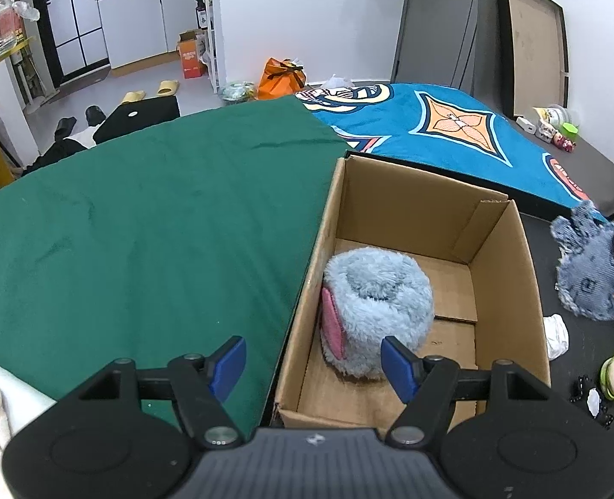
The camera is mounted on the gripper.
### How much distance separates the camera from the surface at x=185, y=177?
It's about 40.1 centimeters away.

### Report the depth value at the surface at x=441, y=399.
Looks like 7.0 centimeters.

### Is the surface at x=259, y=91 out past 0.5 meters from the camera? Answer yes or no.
Yes.

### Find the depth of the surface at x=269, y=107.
I'd say 52.0 centimeters.

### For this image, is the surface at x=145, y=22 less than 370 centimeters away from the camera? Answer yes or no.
Yes.

